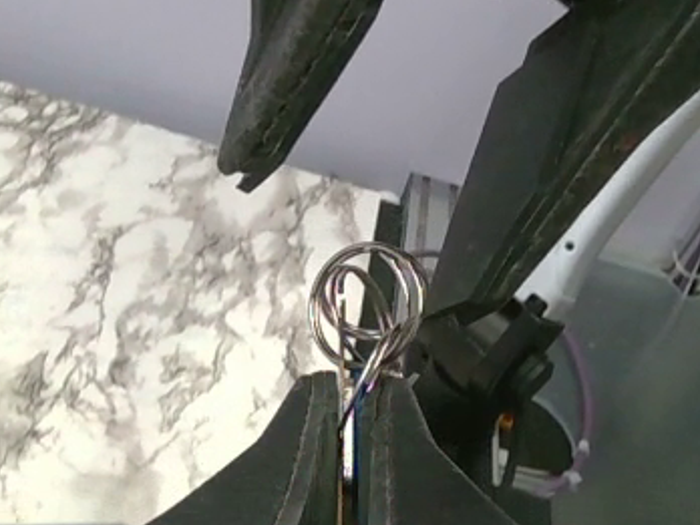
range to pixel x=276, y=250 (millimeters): 678
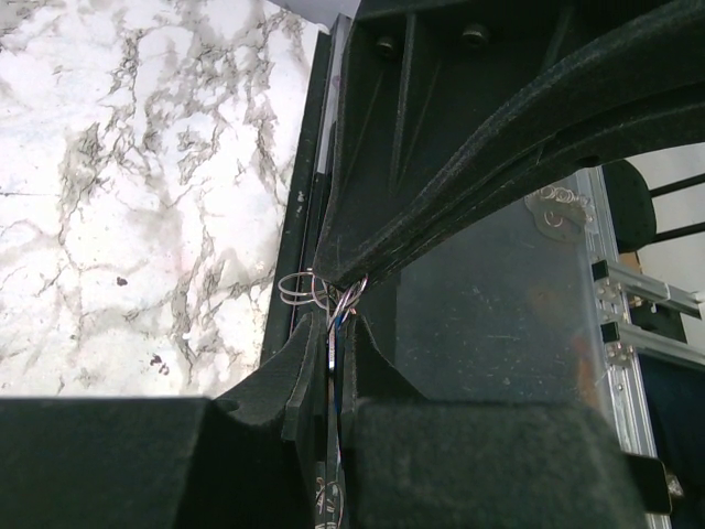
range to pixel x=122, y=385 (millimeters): 365
